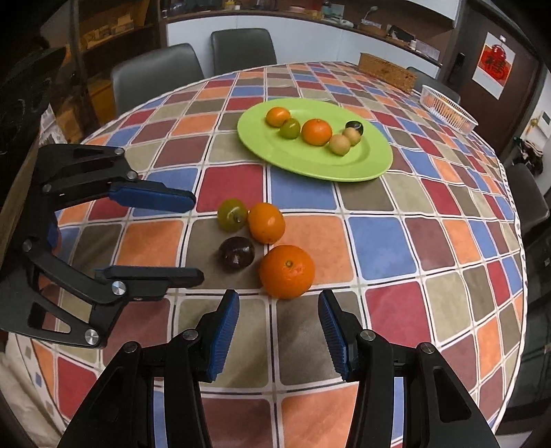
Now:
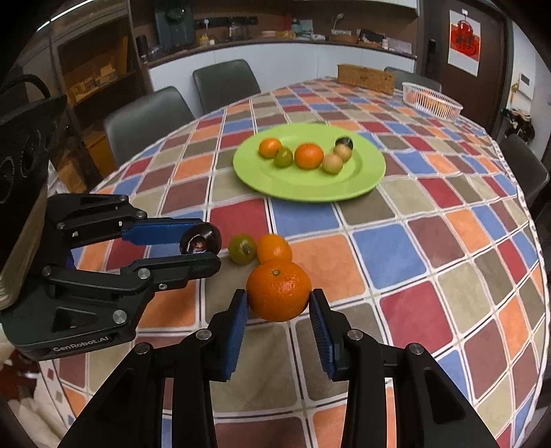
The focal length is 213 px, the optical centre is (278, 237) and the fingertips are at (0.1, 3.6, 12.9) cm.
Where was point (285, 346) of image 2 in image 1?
[263, 324]
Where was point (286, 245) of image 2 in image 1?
[280, 217]
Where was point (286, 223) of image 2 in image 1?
[282, 194]
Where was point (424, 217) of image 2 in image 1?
[422, 217]
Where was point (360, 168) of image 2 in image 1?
[366, 155]
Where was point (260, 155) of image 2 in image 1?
[267, 123]
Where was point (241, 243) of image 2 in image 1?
[232, 210]
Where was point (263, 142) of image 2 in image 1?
[272, 111]
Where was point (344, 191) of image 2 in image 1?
[347, 174]
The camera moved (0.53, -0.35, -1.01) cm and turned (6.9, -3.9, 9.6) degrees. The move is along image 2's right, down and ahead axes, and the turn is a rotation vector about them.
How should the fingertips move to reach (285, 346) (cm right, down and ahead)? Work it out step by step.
In image 1: (263, 324)
Lens distortion: too large to triangulate
Depth ≈ 14.9 cm
Right of the camera ≈ 0.5 cm
Down from the camera ≈ 8.4 cm
From the fingertips = (right, down, depth) - fingertips = (0.5, 8.4, 14.9) - (0.1, 3.6, 12.9) = (0.4, 4.8, 2.0) cm
Between the fingers? no
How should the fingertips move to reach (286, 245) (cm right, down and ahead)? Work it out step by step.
In image 1: (280, 217)
Lens distortion: small
With the camera's turn undone = (280, 217) rotated by (-6.9, 3.9, -9.6) degrees = (293, 241)
Disparity in x = 293 - 286 = 7 px, too small to triangulate
Depth ≈ 18.0 cm
Right of the camera = (x - centre x) * depth / focal length = (286 - 278) * 18.0 / 213 = 0.7 cm
Down from the camera = (y - centre y) * depth / focal length = (245 - 237) * 18.0 / 213 = 0.7 cm
From the fingertips = (right, down, depth) - fingertips = (0.7, 0.7, 18.0) - (0.1, 3.6, 12.9) = (0.6, -2.9, 5.1) cm
Between the fingers? no
